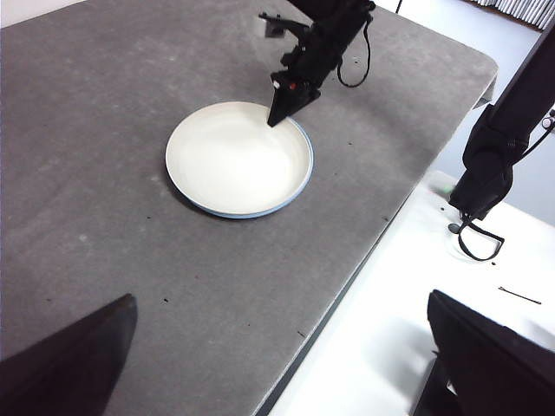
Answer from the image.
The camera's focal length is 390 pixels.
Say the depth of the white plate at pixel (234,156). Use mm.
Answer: 599 mm from the camera.
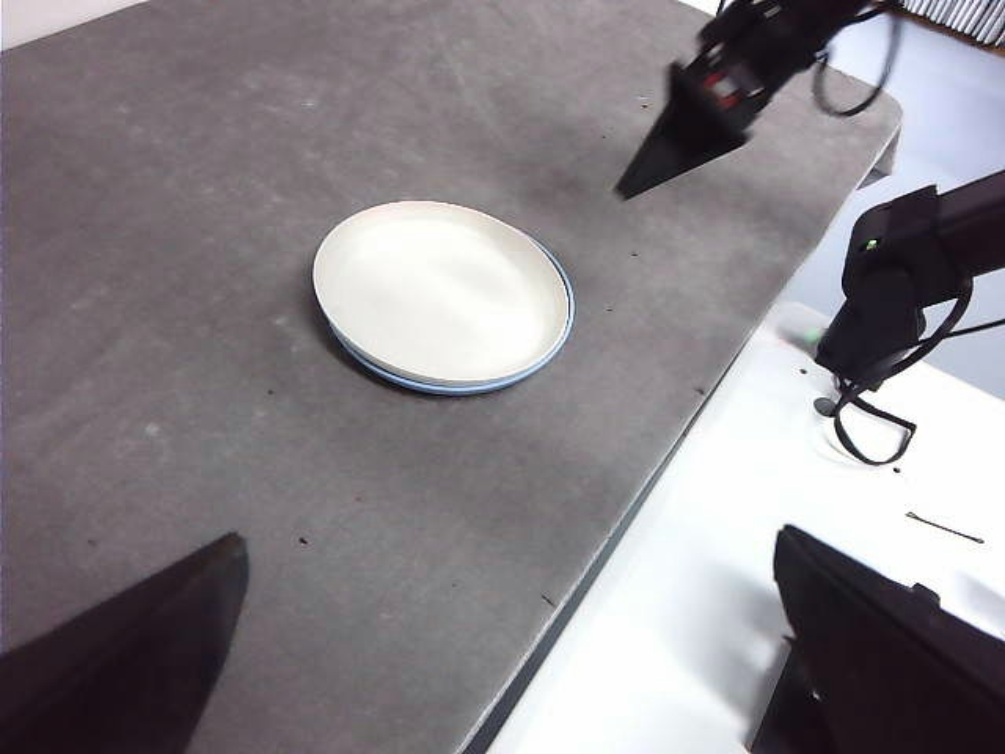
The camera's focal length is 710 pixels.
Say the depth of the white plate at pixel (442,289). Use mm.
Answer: 596 mm from the camera.
